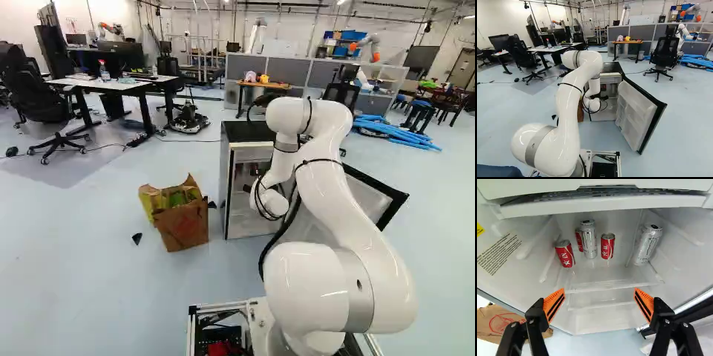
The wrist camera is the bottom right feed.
more remote of the white ledge at (602, 206) and the shelf at (600, 275): the shelf
the red can at (565, 253) maximum length: 0.109 metres
the red can at (565, 253) - width: 0.056 metres
depth to the red can at (565, 253): 0.322 metres
